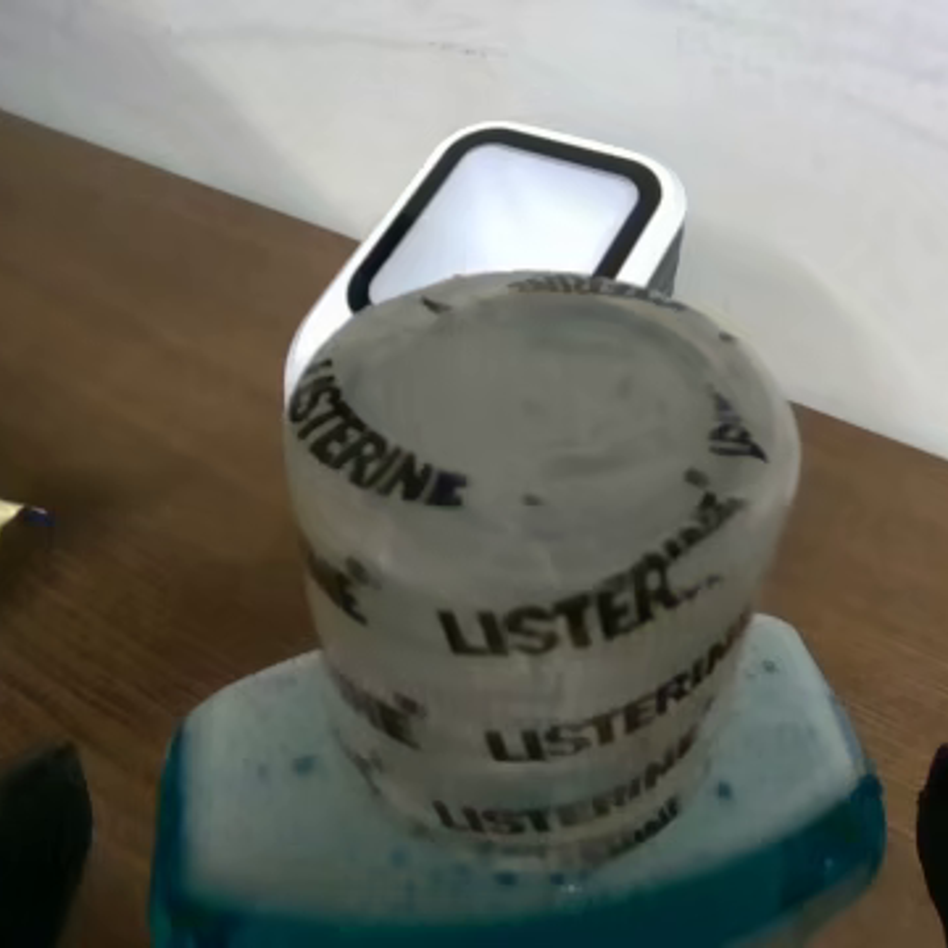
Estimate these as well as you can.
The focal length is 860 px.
**Question:** relative position of the scanner wrt fingertips in gripper coords
Use mm.
**Answer:** 3 mm to the right, 31 mm up and 201 mm forward

**Question:** Tell me the horizontal and vertical moves to align the end effector with the mouthwash bottle. Use mm.
**Answer:** 2 mm to the right and 49 mm up

